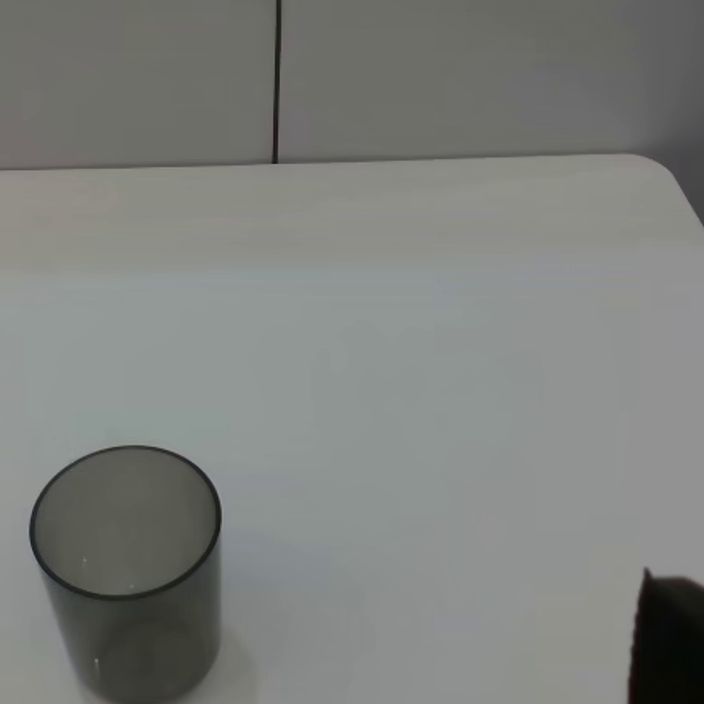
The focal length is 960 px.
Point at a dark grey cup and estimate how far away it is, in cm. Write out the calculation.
Location: (126, 523)
Endpoints: (125, 447), (125, 703)
Size in pixels = 703 − 447 = 256 px
Actual size ≈ 10.5 cm
Depth = focal length × actual size / size in pixels = 960 × 10.5 / 256 = 39.4 cm
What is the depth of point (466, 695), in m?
0.40
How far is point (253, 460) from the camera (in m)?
0.49
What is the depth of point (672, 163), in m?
0.70
